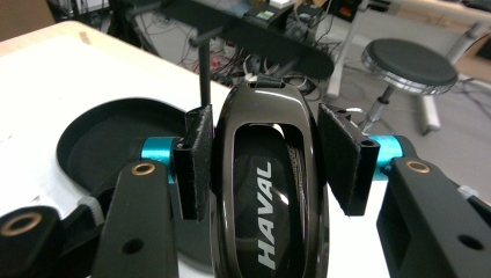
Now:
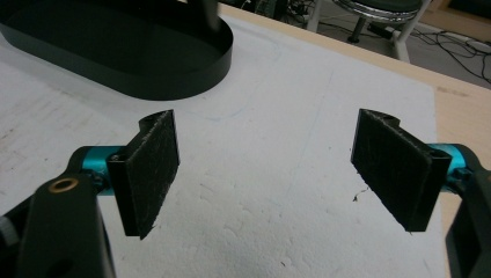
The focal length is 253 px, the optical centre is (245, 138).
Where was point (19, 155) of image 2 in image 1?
out of view
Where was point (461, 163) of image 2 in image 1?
on the gripper
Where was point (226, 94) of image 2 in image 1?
hidden
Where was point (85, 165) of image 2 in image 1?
on the gripper
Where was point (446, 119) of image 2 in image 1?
out of view
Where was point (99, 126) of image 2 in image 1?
out of view
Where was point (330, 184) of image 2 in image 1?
out of view
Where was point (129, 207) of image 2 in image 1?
on the gripper
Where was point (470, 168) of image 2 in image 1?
on the gripper
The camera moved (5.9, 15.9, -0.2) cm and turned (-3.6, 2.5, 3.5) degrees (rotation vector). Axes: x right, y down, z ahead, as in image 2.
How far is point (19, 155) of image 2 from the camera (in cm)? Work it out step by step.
Same point in image 1: out of view, so can't triangulate
Estimated depth ≈ 19.9 cm
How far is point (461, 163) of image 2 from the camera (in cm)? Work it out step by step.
Same point in image 1: it moves with the camera, so can't triangulate
Estimated depth ≈ 8.0 cm
